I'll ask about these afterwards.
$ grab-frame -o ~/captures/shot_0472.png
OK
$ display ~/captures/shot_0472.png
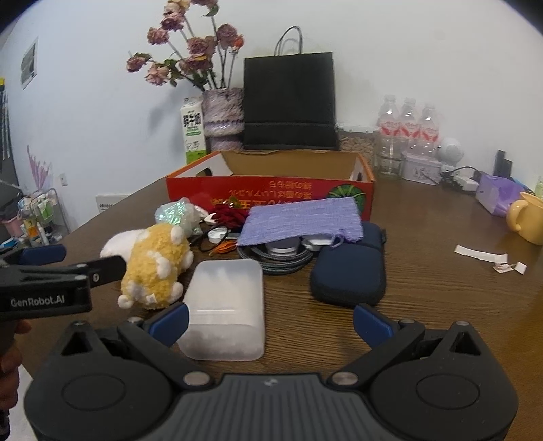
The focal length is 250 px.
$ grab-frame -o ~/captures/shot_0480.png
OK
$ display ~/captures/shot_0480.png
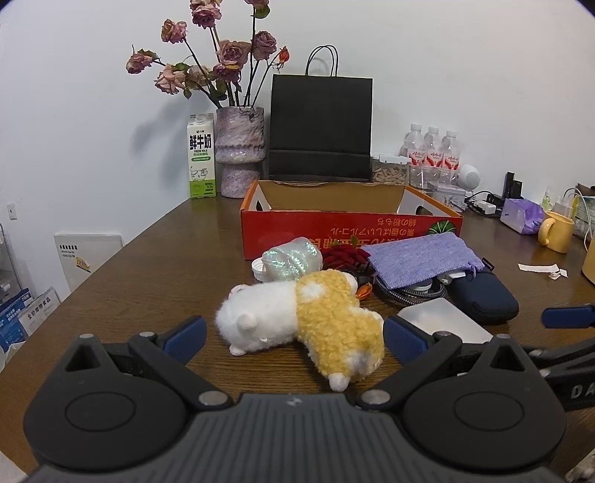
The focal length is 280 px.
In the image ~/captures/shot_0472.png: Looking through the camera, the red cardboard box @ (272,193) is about 0.362 m away.
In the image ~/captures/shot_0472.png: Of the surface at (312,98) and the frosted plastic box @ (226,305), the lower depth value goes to the frosted plastic box @ (226,305).
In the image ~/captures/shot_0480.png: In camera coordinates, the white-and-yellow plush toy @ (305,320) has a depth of 0.205 m.
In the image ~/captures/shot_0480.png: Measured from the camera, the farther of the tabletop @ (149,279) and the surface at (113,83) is the surface at (113,83).
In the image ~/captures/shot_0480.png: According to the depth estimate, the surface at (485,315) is 0.236 m from the camera.
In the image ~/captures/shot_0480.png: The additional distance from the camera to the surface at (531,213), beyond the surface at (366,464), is 0.500 m.
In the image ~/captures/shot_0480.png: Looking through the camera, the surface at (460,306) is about 0.270 m away.
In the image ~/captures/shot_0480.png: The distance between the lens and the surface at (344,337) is 0.180 m.
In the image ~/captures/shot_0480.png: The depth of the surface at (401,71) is 0.658 m.
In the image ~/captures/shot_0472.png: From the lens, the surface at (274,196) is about 0.363 m away.
